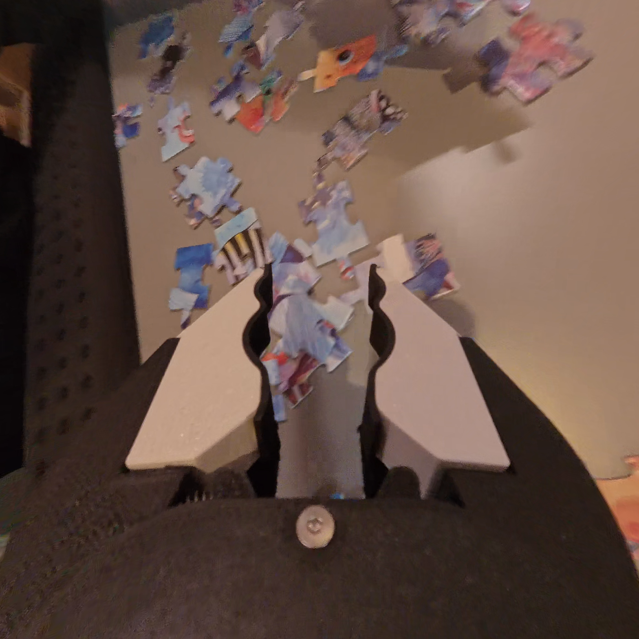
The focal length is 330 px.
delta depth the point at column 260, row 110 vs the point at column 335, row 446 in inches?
about 2.3 in
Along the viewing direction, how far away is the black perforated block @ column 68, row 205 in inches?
about 10.6 in
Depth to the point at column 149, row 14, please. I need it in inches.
about 12.3 in
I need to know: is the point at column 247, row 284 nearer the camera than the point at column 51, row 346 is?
yep
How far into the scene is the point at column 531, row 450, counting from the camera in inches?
about 2.6 in
